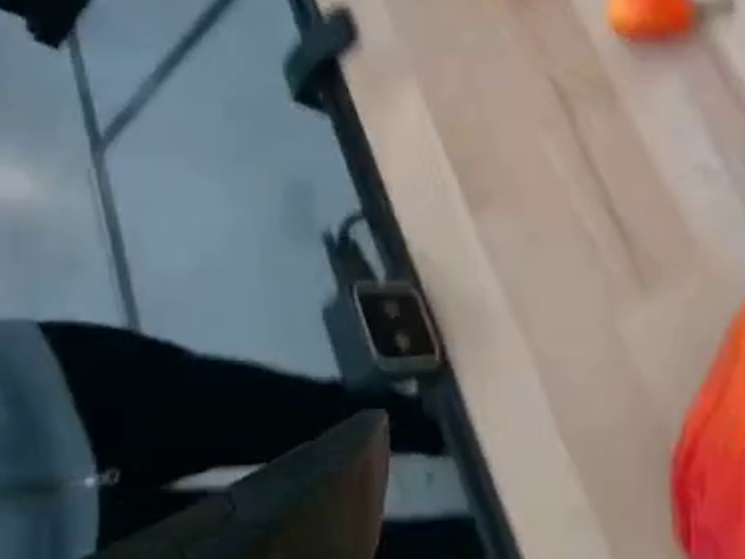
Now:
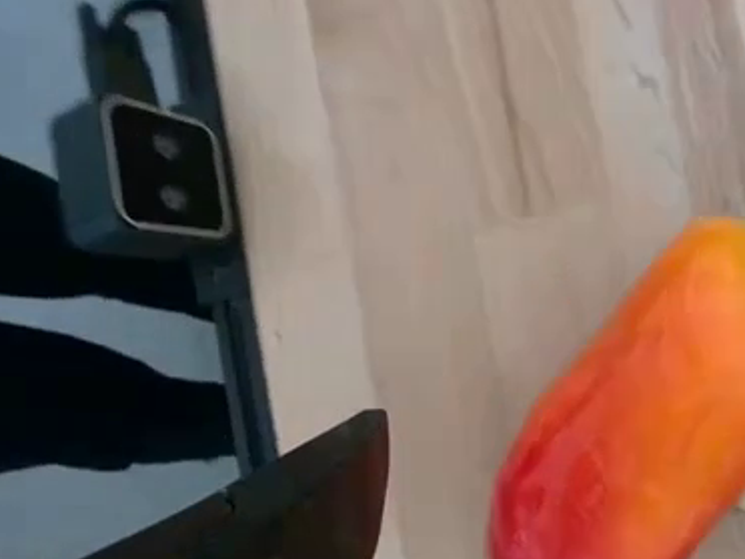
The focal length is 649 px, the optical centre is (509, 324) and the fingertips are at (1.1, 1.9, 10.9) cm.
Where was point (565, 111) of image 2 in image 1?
[656, 210]
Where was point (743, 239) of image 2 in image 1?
out of view
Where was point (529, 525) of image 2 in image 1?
[700, 505]
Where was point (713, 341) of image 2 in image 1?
out of view
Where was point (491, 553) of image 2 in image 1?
[679, 537]
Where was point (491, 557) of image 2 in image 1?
[680, 540]
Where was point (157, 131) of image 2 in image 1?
[384, 301]
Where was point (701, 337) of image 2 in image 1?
out of view
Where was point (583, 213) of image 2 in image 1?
[691, 281]
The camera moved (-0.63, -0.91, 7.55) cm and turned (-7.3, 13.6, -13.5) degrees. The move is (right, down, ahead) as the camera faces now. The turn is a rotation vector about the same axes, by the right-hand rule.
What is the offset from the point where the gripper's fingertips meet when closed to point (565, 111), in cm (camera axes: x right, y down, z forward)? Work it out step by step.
Match in image 1: (656, 210)
Lens distortion: small
With the camera's turn undone = (656, 210) rotated by (7.3, -13.6, 13.5) degrees = (535, 147)
Shift in y = 147 − 111 = 36 px
Pixels from centre = 147 − 324 = -177 px
Depth = (focal length × move down − pixels from centre × move ahead) / shift = (649 × (-0.91) − (-177) × 7.55) / 36 = (-590.59 − (-1336.35)) / 36 = 745.76 / 36 = 20.7 cm
Right of the camera = (x − centre x) × depth / focal length = (565 − 509) × 20.7 / 649 = 1.8 cm
Down from the camera = (y − centre y) × depth / focal length = (111 − 324) × 20.7 / 649 = -6.8 cm
From the fingertips = (right, down, depth) − fingertips = (1.8, -6.8, 20.7) − (1.1, 1.9, 10.9) = (0.7, -8.7, 9.8) cm
Between the fingers? no
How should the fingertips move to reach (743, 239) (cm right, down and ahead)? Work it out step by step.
Match in image 1: out of view, so can't triangulate
Estimated depth ≈ 15.6 cm
Right of the camera = (x − centre x) × depth / focal length = (743 − 509) × 15.6 / 649 = 5.6 cm
Down from the camera = (y − centre y) × depth / focal length = (239 − 324) × 15.6 / 649 = -2.0 cm
From the fingertips = (right, down, depth) − fingertips = (5.6, -2.0, 15.6) − (1.1, 1.9, 10.9) = (4.5, -3.9, 4.7) cm
Between the fingers? no
